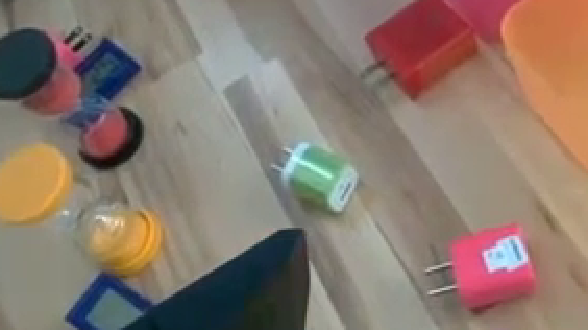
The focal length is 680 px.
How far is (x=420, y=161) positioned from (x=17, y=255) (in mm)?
274

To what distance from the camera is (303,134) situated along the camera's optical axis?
44.7 centimetres

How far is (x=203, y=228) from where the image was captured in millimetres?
443

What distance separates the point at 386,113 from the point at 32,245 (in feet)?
0.82

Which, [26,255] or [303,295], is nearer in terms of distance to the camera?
[303,295]

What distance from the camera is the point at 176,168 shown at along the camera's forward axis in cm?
47.2

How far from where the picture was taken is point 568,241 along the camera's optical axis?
0.35 m

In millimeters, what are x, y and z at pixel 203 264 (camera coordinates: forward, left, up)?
(432, 53, -60)

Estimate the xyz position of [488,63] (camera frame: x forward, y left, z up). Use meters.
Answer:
(0.419, -0.125, 0.065)

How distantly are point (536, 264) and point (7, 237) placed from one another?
0.35 meters

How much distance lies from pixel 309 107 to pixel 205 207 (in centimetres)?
9.3

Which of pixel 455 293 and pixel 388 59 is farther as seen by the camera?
pixel 388 59

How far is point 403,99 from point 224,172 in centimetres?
12.6

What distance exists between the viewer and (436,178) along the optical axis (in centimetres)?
39.9

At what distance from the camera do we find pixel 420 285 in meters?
0.38

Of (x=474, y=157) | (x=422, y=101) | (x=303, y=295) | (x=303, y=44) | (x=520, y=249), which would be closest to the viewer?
(x=303, y=295)

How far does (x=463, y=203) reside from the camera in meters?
0.39

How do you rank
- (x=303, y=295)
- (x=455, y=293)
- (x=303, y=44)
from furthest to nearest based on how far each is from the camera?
(x=303, y=44)
(x=455, y=293)
(x=303, y=295)

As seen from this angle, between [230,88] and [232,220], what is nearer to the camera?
[232,220]

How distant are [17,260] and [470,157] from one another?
0.996ft

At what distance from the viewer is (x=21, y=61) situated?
41.6cm

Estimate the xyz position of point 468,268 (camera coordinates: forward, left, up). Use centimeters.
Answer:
(33.4, -8.8, -5.2)

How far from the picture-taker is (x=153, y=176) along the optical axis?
0.47m
